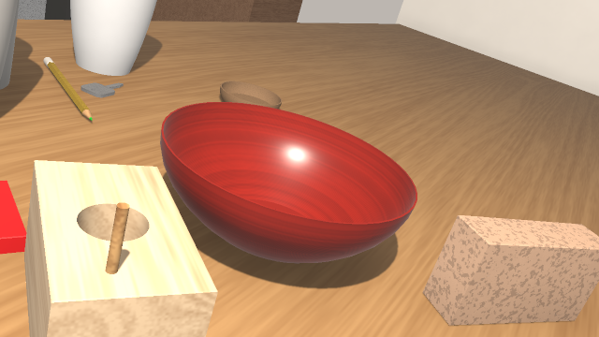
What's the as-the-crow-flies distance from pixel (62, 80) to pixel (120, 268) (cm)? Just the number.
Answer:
36.3
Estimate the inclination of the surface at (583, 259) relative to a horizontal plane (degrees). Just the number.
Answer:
90
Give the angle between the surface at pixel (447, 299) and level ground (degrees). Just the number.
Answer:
90
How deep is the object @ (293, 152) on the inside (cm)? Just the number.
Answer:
5.9
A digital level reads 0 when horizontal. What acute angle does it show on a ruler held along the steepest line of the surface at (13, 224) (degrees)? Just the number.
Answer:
0
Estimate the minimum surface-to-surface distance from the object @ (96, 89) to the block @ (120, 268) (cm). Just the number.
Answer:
25.2
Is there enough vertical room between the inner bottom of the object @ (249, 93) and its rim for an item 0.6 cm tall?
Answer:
Yep.
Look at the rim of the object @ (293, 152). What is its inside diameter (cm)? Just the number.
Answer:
17.0
